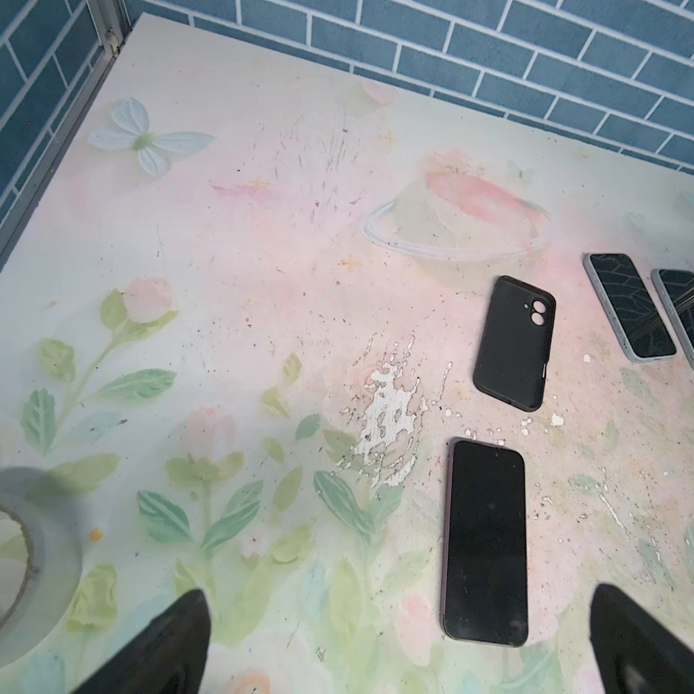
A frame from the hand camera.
Query: To move the bare dark phone off the picture by the shortest route, should it be slid left or right?
(A) left
(B) right
Result: (B)
Query: Someone directly behind the camera, looking where it looks, wants to face the black phone case seen at x=516, y=343. Should they turn left or right?
(A) left
(B) right
Result: (B)
Query: Which side border of the image, left or right, has less space between it and the black phone case seen at x=516, y=343?
(A) left
(B) right
Result: (B)
Query: If the robot turned its wrist camera as little as possible so that the bare dark phone ended up dead centre, would it turn right or left?
(A) left
(B) right
Result: (B)
